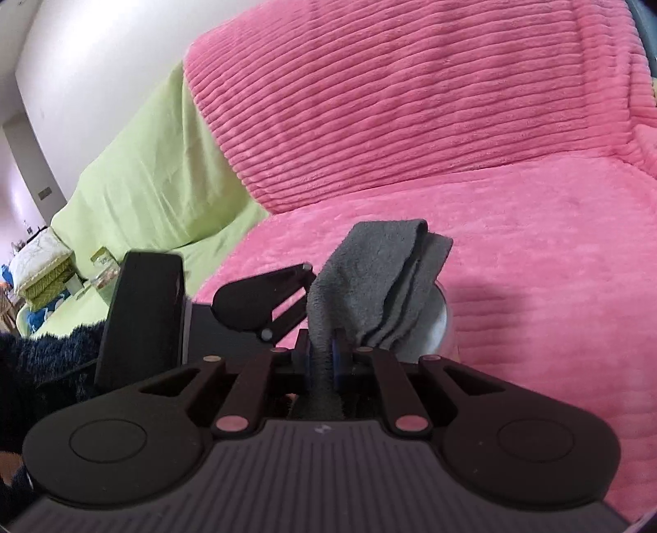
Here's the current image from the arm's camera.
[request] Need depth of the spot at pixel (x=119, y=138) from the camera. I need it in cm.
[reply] 78
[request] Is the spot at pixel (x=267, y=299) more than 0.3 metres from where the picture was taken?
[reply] No
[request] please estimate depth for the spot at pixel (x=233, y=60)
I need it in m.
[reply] 0.46
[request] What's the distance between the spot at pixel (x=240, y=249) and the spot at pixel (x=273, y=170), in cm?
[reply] 16
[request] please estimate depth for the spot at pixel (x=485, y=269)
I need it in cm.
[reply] 27
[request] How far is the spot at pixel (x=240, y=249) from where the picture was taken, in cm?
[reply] 57
